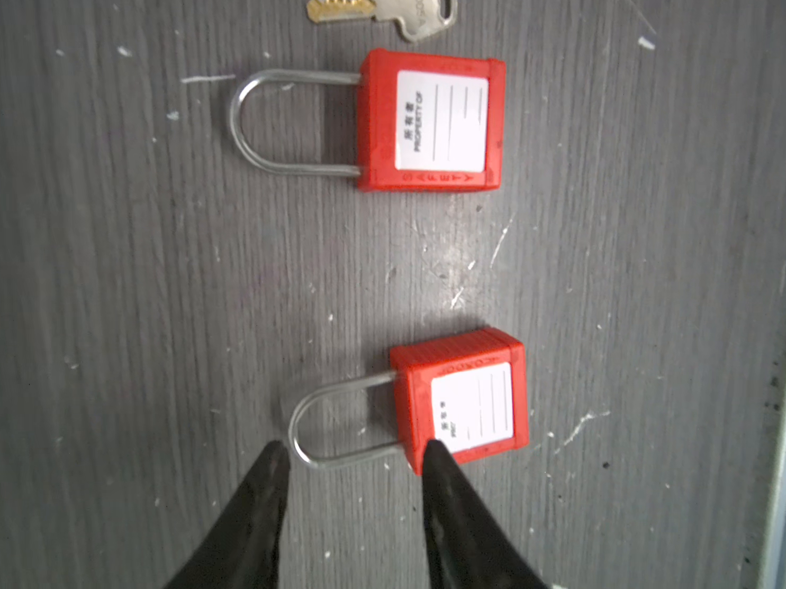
Is the key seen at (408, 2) on the left-hand side of the gripper?
[A] No
[B] Yes
-> A
Within the camera frame, is the padlock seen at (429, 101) situated up or down from the key?
[A] up
[B] down
-> B
Would the padlock need to be moved right to sit directly in line with the unmoving gripper?
[A] Yes
[B] No
-> B
